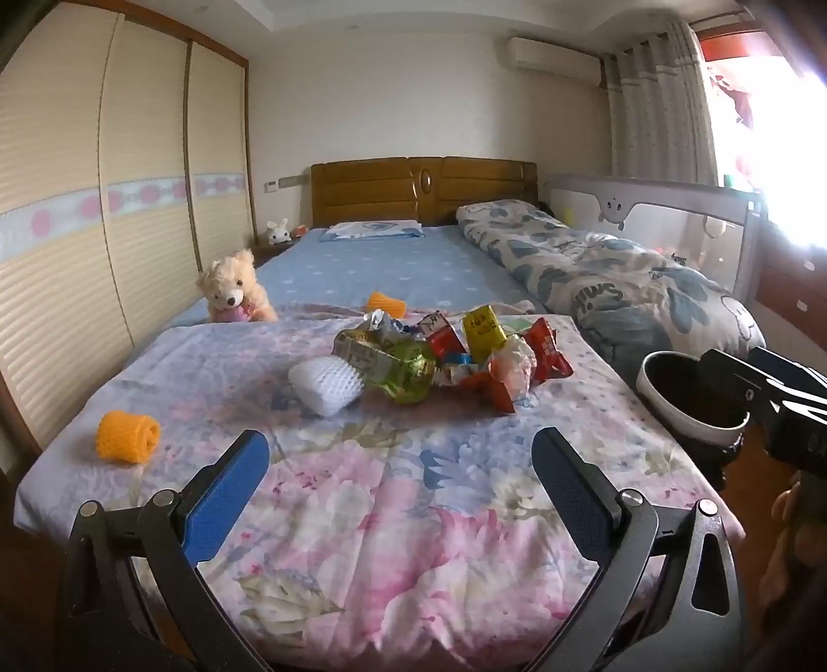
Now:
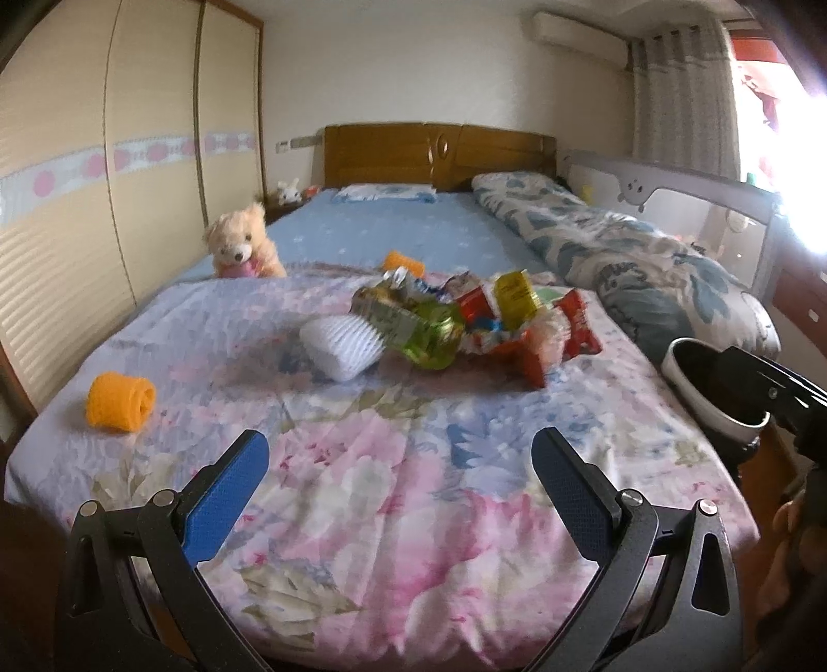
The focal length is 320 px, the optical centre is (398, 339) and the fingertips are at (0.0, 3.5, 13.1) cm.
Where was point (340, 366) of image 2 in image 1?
[323, 402]
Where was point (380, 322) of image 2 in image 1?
[359, 362]
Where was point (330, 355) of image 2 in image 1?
[315, 394]
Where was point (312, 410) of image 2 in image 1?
[301, 442]
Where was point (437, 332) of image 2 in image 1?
[410, 368]
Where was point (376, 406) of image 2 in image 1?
[357, 437]
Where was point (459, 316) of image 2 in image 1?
[430, 353]
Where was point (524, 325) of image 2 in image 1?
[491, 357]
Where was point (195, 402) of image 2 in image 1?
[196, 438]
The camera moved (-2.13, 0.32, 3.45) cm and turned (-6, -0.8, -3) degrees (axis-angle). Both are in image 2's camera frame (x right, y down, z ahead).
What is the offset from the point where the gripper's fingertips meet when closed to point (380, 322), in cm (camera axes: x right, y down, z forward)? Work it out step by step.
Match in image 1: (359, 362)
Lens distortion: small
Corrected for the turn = (359, 362) rotated by (6, 0.8, 3) degrees = (363, 327)
Parallax in x = 363 - 380 = -17 px
Pixels from centre = 363 - 398 = -35 px
Depth = (focal length * move right - pixels from centre * move ahead) / parallax = (320 * (-2.13) - (-35) * 3.45) / (-17) = (-681.6 - (-120.75)) / (-17) = -560.85 / (-17) = 33.0 cm
Right of the camera = (x - centre x) * depth / focal length = (380 - 398) * 33.0 / 320 = -1.9 cm
Down from the camera = (y - centre y) * depth / focal length = (322 - 339) * 33.0 / 320 = -1.8 cm
Offset = (right, down, depth) - fingertips = (-1.9, -1.8, 33.0) - (0.0, 3.5, 13.1) = (-1.9, -5.3, 19.9) cm
Would the fingertips close on that exact spot? no
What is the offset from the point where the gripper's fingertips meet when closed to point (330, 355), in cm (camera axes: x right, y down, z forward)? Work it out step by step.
Match in image 1: (315, 394)
Lens distortion: too large to triangulate
Depth by eye: about 28.8 cm
Right of the camera = (x - centre x) * depth / focal length = (330 - 398) * 28.8 / 320 = -6.1 cm
Down from the camera = (y - centre y) * depth / focal length = (355 - 339) * 28.8 / 320 = 1.4 cm
Offset = (right, down, depth) - fingertips = (-6.1, 1.4, 28.8) - (0.0, 3.5, 13.1) = (-6.1, -2.1, 15.7) cm
Would the fingertips close on that exact spot? no
